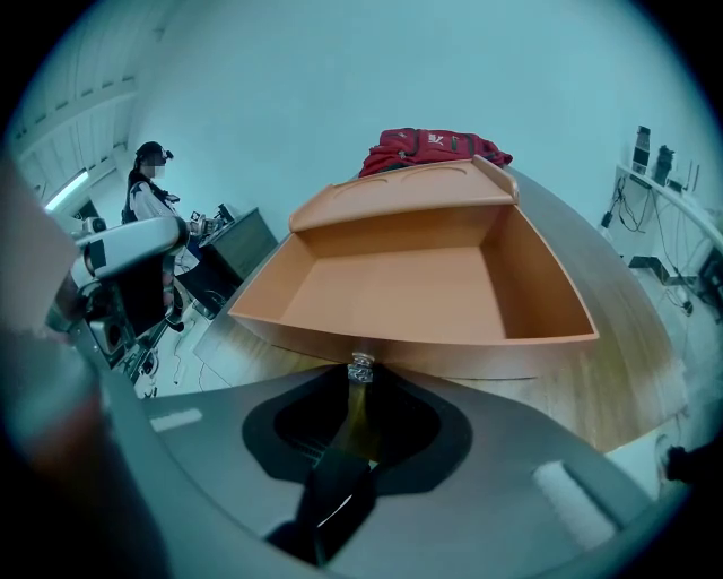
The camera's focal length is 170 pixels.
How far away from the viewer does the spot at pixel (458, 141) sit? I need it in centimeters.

about 42.3 centimeters

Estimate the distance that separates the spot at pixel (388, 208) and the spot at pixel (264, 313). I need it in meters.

about 0.162 meters

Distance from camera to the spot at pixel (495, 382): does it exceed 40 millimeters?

yes

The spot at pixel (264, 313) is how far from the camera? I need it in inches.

about 6.4 inches

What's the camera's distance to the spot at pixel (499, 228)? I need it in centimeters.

about 13.3 centimeters

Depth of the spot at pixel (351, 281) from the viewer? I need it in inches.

about 6.8 inches

